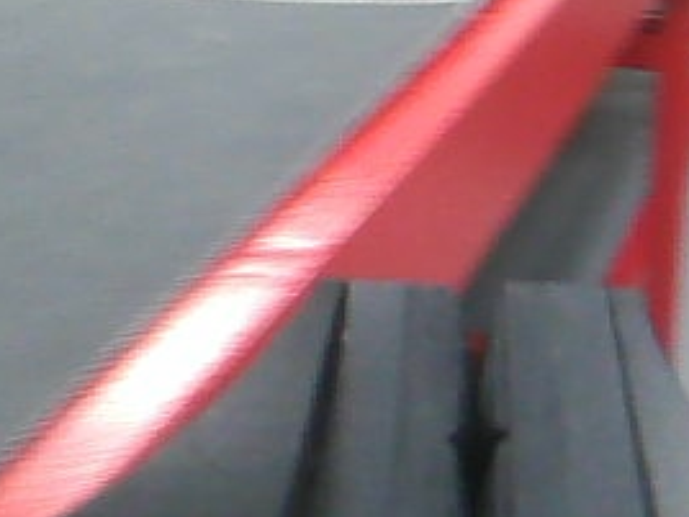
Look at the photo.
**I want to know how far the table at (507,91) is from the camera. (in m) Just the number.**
0.616

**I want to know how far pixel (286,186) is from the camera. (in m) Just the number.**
0.497

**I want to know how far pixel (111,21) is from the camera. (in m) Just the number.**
0.721

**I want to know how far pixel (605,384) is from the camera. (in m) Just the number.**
0.101

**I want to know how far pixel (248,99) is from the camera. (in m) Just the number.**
0.581

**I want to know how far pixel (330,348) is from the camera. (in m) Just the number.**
0.110

